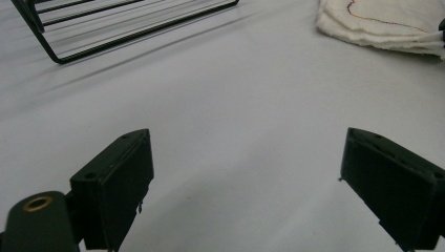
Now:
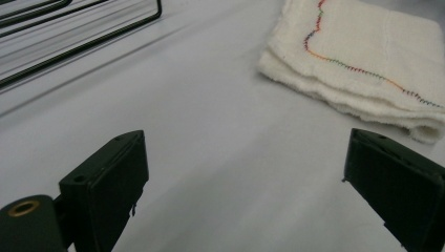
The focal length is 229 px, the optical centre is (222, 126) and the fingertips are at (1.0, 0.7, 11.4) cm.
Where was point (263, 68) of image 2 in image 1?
[323, 25]
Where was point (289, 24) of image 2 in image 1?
out of view
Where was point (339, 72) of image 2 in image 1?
[378, 25]
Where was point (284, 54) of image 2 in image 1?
[337, 14]
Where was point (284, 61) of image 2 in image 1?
[338, 19]
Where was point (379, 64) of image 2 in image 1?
[406, 20]
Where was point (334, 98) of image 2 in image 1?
[378, 40]
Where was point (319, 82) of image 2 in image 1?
[364, 32]
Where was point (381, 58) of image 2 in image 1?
[406, 16]
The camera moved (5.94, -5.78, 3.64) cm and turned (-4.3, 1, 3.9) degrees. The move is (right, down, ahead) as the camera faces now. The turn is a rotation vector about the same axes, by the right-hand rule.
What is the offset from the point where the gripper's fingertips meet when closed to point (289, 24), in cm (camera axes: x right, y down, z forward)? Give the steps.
Same point in image 1: out of view, so can't triangulate
Depth ≈ 20.3 cm
Right of the camera = (x - centre x) * depth / focal length = (289 - 222) * 20.3 / 229 = 5.9 cm
Down from the camera = (y - centre y) * depth / focal length = (24 - 126) * 20.3 / 229 = -9.0 cm
Offset = (right, down, depth) - fingertips = (5.9, -9.0, 20.3) - (1.0, 0.7, 11.4) = (4.9, -9.7, 8.9) cm
Would closing now pinch that exact spot? no
